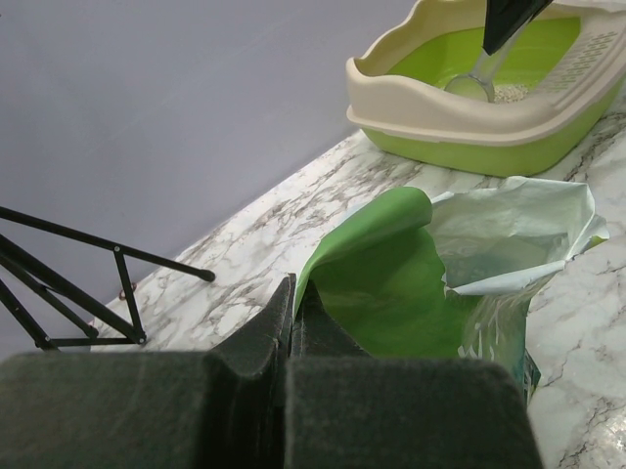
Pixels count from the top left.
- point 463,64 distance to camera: 70 cm.
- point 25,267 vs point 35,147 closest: Point 25,267.
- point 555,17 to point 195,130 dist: 58 cm.
